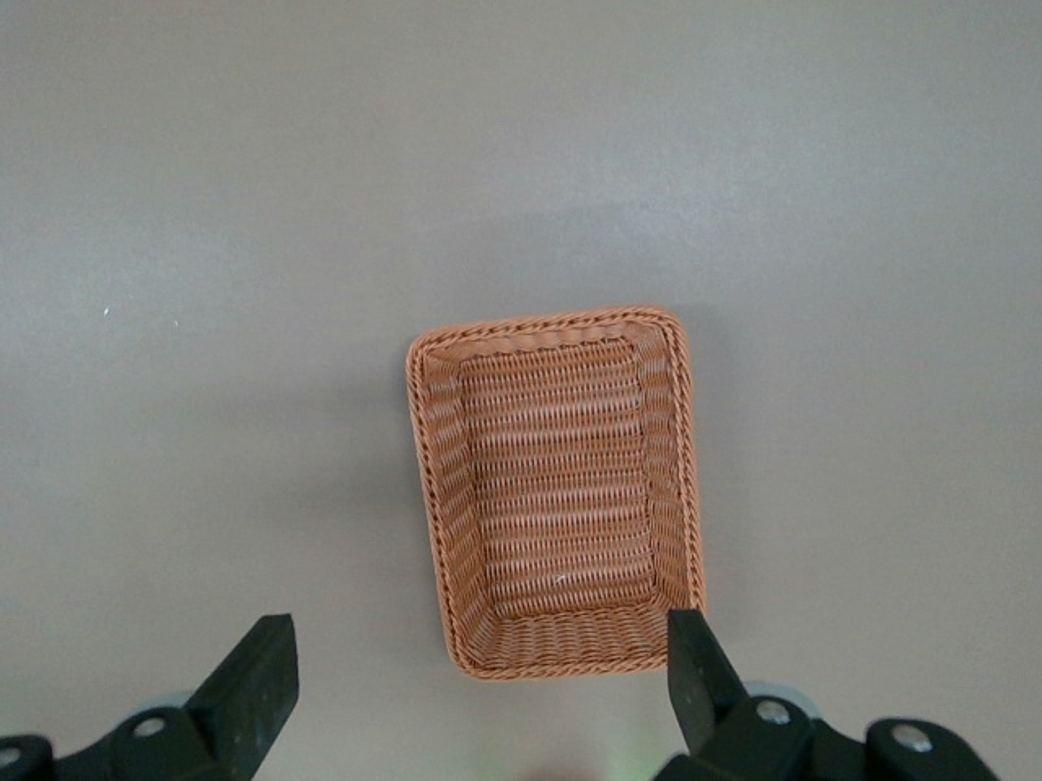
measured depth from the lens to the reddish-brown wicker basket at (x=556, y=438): 61.0 cm
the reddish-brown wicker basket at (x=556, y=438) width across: 24.0 cm
